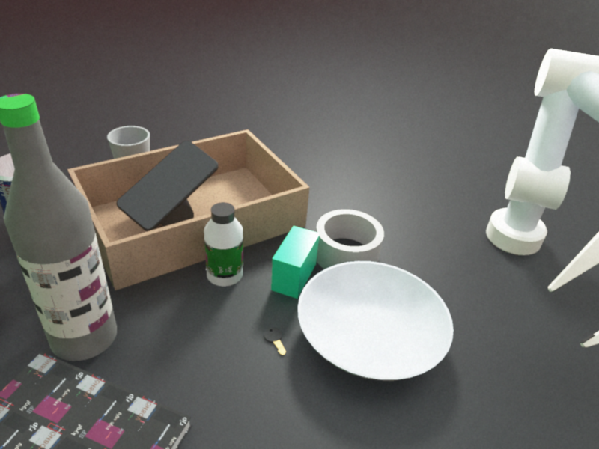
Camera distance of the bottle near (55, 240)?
47.7 centimetres

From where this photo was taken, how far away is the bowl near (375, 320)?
65.6 centimetres

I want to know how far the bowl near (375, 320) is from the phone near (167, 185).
34.7 centimetres

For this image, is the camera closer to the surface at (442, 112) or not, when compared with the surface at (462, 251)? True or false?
false

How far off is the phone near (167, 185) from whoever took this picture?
72.9 centimetres

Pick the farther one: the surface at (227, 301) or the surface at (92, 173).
the surface at (92, 173)

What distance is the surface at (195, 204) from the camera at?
82.7 centimetres

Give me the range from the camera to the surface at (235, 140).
88.0 centimetres

